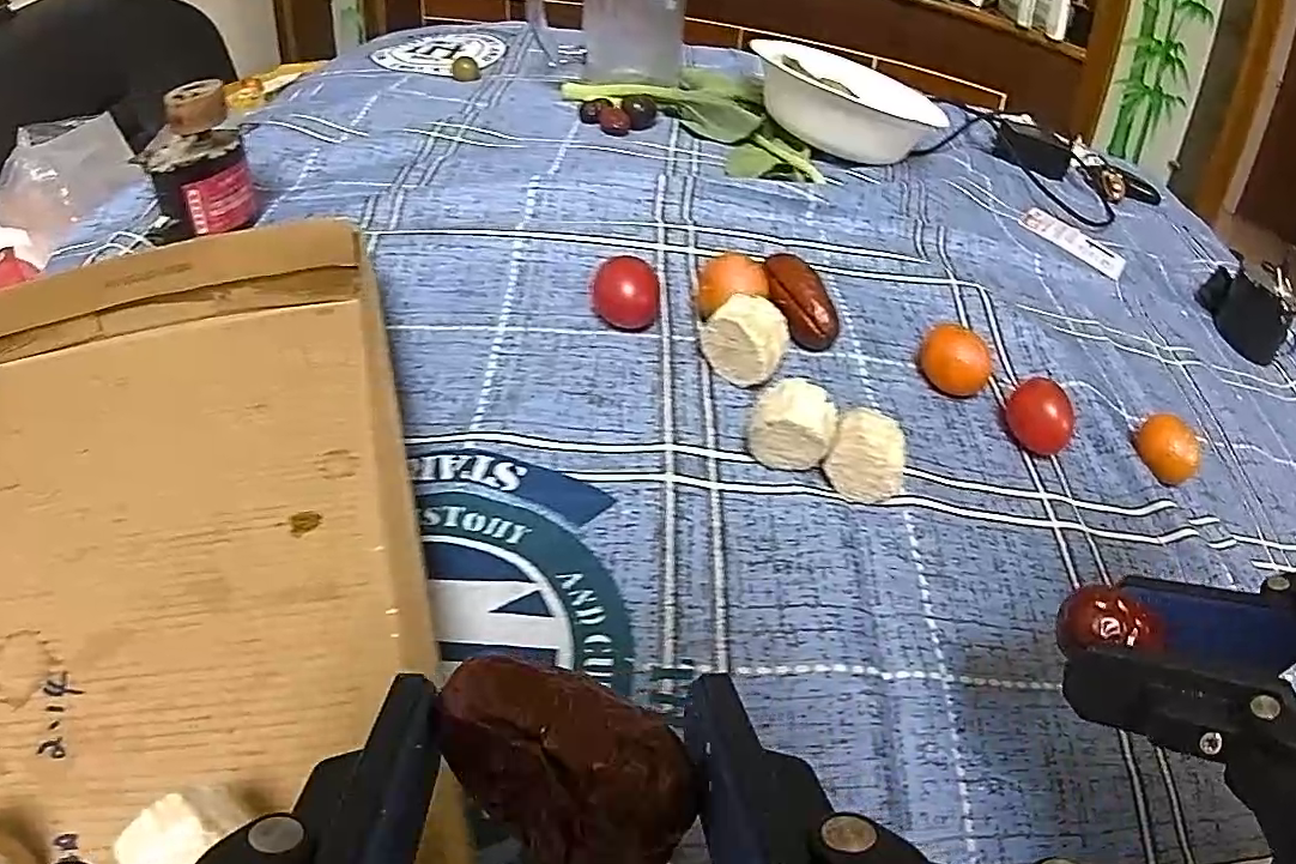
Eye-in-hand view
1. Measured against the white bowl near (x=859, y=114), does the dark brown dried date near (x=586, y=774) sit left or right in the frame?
Left.
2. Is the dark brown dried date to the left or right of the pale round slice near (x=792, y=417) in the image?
Left.
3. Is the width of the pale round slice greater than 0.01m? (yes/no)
Yes.
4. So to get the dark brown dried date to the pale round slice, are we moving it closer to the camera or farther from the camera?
Farther.
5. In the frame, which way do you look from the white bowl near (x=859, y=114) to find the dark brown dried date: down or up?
Down.
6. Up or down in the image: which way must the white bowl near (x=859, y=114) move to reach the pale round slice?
Down.
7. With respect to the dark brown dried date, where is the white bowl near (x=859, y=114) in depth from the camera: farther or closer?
Farther.
